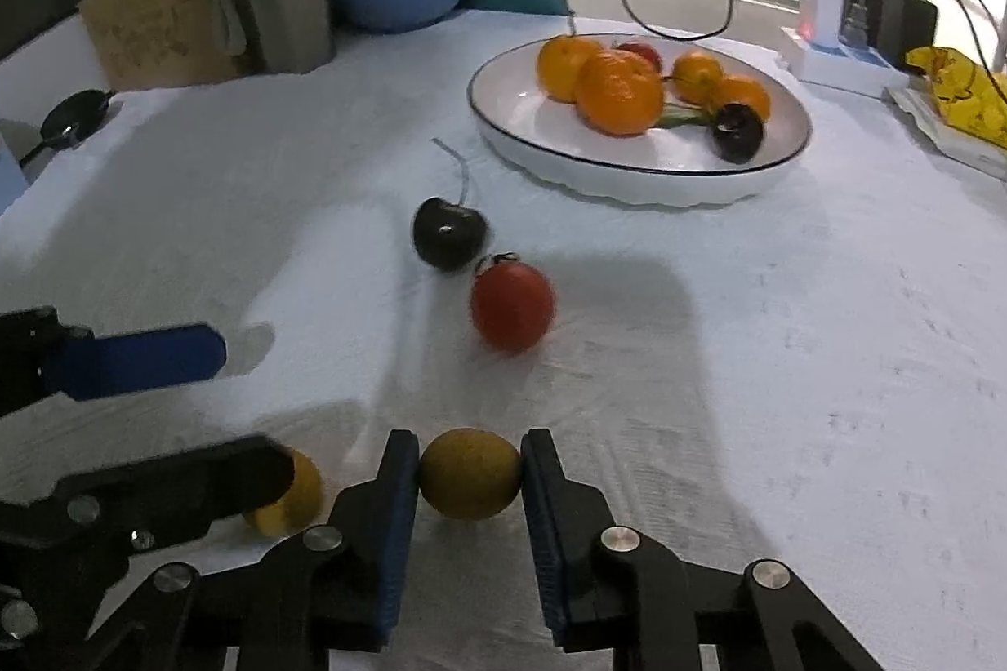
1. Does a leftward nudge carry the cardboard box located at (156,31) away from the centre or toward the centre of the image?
Away from the centre.
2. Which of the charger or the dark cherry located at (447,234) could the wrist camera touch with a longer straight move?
The charger.
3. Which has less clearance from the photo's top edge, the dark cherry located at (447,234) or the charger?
The charger.
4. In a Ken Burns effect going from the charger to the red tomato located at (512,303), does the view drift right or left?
Left.
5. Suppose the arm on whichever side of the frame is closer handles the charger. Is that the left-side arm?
No.
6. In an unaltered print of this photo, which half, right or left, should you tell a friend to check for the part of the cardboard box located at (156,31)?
Left.
